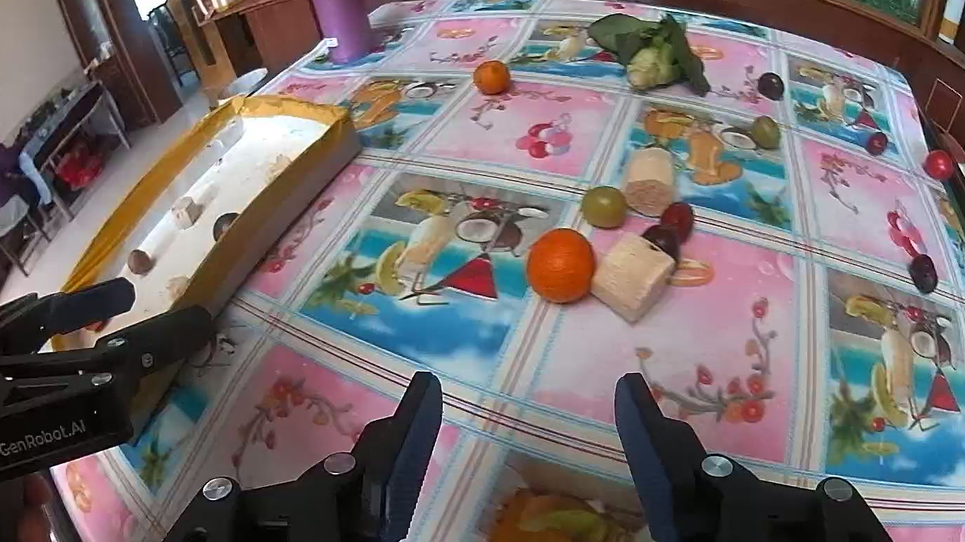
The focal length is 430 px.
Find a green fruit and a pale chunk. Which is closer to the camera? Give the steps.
Green fruit: pixel (605, 205), depth ≈ 23.0 cm
Pale chunk: pixel (631, 276), depth ≈ 18.3 cm
Comparison: 18.3 < 23.0
Closer to the camera: pale chunk
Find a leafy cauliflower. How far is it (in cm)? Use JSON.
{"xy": [655, 58], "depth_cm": 32.0}
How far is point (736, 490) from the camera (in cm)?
6.6
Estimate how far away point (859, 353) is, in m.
0.175
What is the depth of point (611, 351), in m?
0.196
